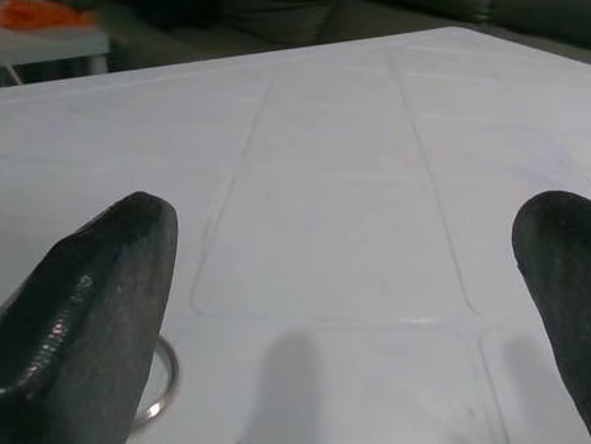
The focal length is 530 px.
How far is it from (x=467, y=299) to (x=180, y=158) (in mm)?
164

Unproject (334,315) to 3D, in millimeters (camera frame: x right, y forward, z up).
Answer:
(15, 201, -34)

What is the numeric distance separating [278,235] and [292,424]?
0.314 feet

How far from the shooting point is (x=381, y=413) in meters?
0.17

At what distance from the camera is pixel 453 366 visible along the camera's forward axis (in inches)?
7.32

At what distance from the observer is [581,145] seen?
383 millimetres

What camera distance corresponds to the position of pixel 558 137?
39.1cm

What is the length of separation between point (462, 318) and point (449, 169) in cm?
13.5

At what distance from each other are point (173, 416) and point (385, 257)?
11.4cm

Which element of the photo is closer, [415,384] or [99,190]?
[415,384]

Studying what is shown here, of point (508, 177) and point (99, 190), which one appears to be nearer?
point (99, 190)

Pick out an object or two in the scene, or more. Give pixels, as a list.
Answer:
- ring (163,381)

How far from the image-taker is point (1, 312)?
6.5 cm

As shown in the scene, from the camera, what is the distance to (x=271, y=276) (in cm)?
21.6

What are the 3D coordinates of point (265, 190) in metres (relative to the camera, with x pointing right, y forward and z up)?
(-0.015, 0.271, 0.016)

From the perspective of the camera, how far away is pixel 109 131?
30.7cm

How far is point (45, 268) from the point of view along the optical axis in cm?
7.0
